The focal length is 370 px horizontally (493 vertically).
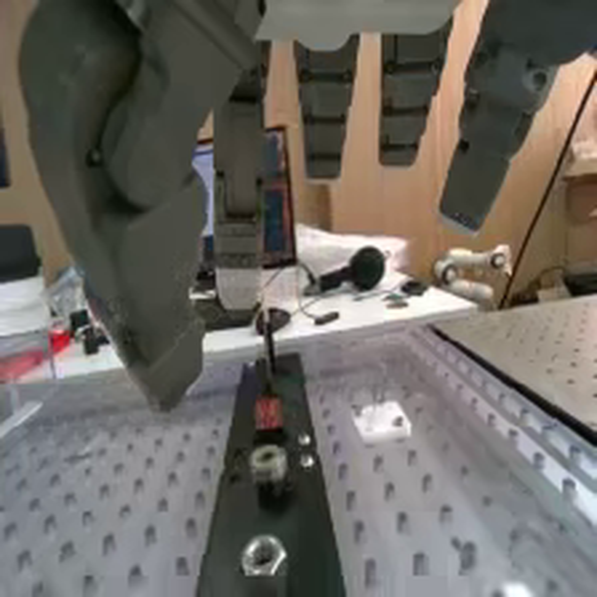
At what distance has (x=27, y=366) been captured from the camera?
0.44 meters

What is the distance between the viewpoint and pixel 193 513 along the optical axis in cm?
23.2

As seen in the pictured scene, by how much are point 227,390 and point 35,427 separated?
201 millimetres

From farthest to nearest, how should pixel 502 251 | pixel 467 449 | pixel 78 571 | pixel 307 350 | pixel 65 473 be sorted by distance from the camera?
1. pixel 502 251
2. pixel 307 350
3. pixel 65 473
4. pixel 467 449
5. pixel 78 571

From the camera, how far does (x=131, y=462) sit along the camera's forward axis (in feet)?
0.97

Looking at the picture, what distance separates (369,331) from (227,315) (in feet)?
1.27

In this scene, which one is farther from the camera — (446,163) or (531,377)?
(446,163)

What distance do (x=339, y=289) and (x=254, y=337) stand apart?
414 mm

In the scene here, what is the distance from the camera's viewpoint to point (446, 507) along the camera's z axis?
206 mm

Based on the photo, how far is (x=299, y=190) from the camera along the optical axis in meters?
2.81

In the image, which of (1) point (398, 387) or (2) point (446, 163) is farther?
(2) point (446, 163)

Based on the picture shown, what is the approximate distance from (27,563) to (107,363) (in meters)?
0.65

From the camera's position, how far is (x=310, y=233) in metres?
1.20

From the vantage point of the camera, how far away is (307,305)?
3.413 ft

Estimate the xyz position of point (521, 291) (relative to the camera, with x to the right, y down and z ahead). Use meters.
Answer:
(1.830, -0.034, 3.036)

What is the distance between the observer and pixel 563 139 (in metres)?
2.91

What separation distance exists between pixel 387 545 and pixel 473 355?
0.26 meters

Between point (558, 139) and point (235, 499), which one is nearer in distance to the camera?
point (235, 499)

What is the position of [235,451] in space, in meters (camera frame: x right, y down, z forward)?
(-0.049, 0.086, 0.269)

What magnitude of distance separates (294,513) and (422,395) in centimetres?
16.5

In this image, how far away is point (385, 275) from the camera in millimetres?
1247

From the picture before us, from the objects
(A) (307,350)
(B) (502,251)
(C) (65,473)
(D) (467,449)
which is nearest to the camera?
(D) (467,449)

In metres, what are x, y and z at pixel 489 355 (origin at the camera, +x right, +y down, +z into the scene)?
(0.198, 0.047, 0.386)
